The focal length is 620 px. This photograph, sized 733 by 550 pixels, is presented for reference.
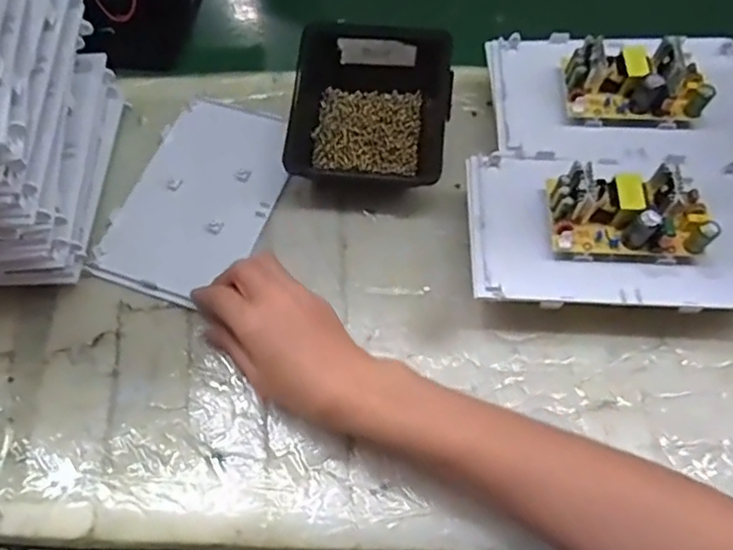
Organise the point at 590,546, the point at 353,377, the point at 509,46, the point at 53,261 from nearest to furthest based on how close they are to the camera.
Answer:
the point at 590,546, the point at 353,377, the point at 53,261, the point at 509,46

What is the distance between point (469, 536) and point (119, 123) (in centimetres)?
44.0

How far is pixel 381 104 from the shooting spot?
0.553 m

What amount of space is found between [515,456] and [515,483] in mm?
15

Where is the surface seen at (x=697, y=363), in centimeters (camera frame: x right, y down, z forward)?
(22.9, 6.4, 45.1)

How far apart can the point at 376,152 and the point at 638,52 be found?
8.12 inches

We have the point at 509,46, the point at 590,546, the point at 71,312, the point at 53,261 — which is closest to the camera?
the point at 590,546

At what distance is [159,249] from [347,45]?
230mm

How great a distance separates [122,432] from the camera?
40.8cm

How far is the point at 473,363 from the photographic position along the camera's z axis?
44.8 centimetres

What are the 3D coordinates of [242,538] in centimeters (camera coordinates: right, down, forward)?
(-8.0, 17.0, 37.6)

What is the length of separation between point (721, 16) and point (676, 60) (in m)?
0.638

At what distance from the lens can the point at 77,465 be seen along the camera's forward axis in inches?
15.49

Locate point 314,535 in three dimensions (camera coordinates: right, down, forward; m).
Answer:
(-0.034, 0.167, 0.380)

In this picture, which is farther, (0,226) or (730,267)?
(730,267)

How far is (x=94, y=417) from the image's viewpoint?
0.412 meters

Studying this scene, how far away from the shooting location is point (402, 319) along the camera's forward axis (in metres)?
0.464

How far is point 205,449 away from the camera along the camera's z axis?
40.6 cm

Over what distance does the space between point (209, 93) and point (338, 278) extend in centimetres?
23.1

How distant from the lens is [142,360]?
44.0cm

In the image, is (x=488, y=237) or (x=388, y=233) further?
(x=388, y=233)

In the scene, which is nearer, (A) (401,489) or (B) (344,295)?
(A) (401,489)

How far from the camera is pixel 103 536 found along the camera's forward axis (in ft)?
1.232
